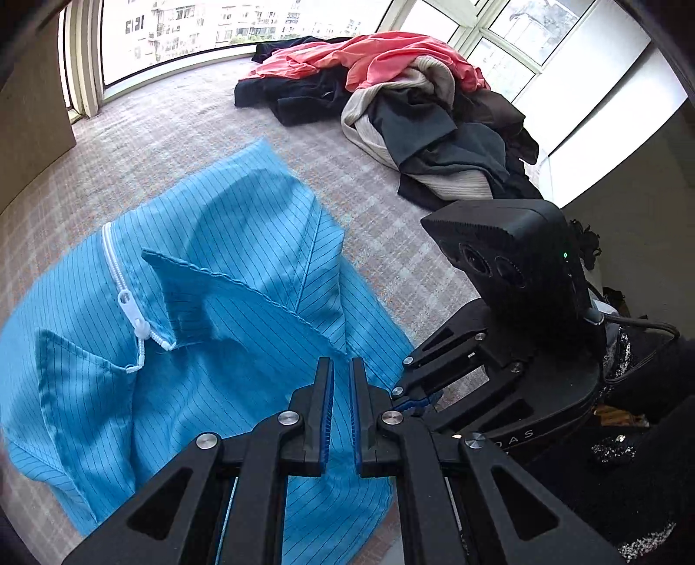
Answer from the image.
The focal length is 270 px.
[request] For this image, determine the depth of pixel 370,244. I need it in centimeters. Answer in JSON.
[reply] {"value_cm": 25.5}
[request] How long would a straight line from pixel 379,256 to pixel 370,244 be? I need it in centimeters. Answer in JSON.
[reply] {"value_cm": 1.5}
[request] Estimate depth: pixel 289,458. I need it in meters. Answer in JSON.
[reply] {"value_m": 0.067}
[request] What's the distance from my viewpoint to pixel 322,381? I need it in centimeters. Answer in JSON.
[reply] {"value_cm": 10.1}
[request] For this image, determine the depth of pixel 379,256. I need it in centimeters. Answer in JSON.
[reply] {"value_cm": 25.2}
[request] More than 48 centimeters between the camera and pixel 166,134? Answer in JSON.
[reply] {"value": false}
